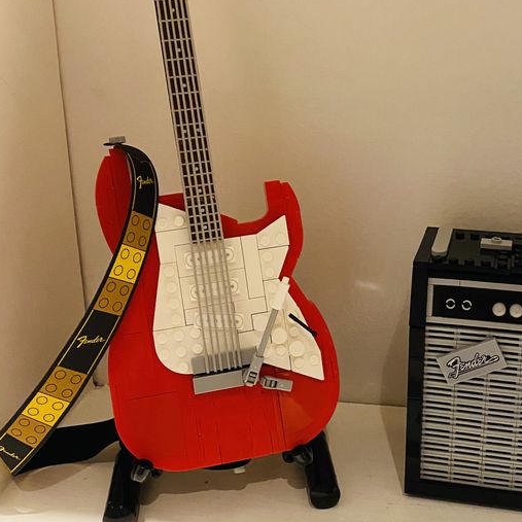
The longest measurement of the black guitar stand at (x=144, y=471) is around 0.112 m.
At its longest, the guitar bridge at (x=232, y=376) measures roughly 0.048 m.
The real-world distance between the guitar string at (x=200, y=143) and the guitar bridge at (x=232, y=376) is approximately 0.114 m.
